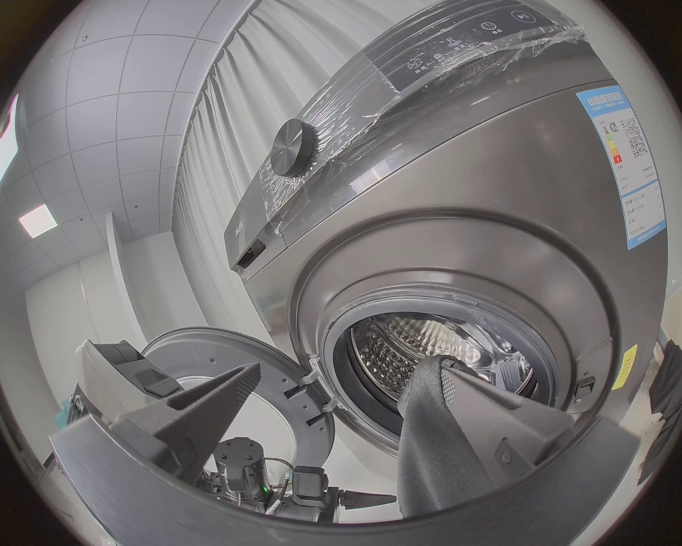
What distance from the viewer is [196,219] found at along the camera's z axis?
1.85 metres

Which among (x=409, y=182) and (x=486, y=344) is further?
(x=486, y=344)

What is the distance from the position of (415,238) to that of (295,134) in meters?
0.15

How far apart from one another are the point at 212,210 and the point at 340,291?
183.0 centimetres

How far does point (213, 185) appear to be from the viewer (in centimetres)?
132.7

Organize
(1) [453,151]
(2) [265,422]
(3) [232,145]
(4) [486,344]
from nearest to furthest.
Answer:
1. (1) [453,151]
2. (2) [265,422]
3. (4) [486,344]
4. (3) [232,145]

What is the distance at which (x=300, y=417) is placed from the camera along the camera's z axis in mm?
288

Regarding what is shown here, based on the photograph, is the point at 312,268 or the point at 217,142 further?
the point at 217,142

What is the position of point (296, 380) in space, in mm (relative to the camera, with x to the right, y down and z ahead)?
(-80, 194, 295)

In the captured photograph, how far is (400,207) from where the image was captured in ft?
0.45

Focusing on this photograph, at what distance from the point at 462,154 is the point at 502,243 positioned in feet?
0.23

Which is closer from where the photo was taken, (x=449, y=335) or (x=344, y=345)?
(x=344, y=345)

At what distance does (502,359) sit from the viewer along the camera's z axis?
1.229 feet

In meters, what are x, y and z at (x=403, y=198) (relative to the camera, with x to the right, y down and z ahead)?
(0.048, -0.057, 0.133)

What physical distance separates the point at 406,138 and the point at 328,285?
0.18 metres

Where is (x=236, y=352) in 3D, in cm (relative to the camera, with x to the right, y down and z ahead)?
(-18.0, 13.7, 27.4)

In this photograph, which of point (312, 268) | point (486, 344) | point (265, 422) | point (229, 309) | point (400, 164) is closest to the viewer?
point (400, 164)

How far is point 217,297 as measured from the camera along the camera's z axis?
2.09 meters

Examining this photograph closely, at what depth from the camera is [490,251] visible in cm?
11.4

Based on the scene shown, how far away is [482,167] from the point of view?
3.67 inches

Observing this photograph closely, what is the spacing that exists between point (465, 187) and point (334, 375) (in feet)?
1.04

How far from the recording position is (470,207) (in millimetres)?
109

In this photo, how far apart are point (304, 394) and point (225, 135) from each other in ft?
5.43
